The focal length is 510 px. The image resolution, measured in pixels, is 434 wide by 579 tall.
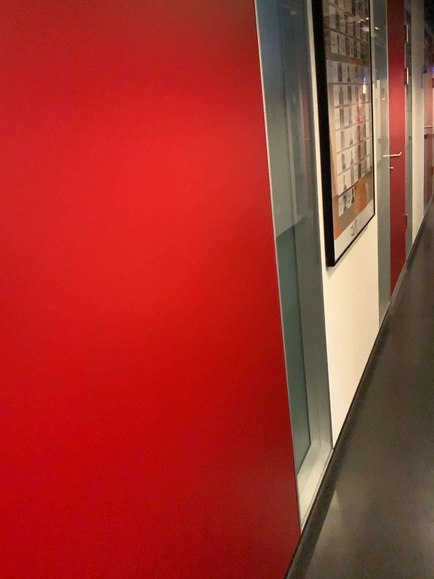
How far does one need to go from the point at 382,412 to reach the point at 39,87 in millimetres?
2241

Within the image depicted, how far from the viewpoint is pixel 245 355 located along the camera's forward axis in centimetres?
122

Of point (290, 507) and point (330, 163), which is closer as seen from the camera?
point (290, 507)

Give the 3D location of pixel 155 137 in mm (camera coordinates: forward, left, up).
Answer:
(842, 103, 254)

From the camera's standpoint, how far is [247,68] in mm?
1188

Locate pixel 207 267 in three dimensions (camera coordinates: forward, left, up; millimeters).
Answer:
(1035, 20, 45)

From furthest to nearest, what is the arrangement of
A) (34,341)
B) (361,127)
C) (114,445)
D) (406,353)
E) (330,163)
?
1. (406,353)
2. (361,127)
3. (330,163)
4. (114,445)
5. (34,341)

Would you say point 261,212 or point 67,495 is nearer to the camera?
point 67,495

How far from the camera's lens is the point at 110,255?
746 millimetres

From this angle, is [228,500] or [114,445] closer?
[114,445]

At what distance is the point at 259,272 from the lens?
4.27 feet

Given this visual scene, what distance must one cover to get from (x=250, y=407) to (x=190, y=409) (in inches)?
11.9

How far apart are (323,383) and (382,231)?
1.40 metres

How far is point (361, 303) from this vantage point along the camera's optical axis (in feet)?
8.29

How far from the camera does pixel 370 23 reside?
2.54m

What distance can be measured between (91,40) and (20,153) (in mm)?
217

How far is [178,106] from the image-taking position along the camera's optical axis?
91 cm

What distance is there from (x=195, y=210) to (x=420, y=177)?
4.08 metres

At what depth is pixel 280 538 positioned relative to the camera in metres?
1.48

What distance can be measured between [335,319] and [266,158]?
2.89ft

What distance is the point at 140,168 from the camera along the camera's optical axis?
0.81m

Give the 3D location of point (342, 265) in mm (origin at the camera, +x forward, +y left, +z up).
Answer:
(2084, -517, 100)

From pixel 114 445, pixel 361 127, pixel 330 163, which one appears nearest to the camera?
pixel 114 445
